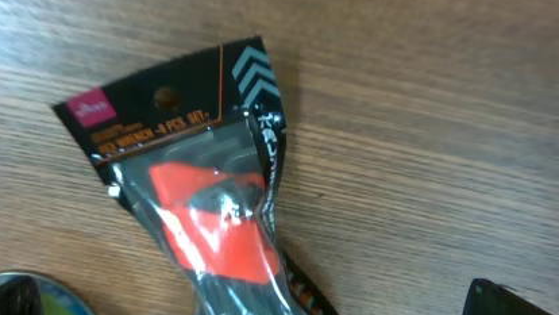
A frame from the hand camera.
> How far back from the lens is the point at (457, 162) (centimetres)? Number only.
18.4
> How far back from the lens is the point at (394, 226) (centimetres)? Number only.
18.8
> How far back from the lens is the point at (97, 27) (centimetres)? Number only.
16.5
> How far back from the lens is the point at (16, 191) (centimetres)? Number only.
17.8
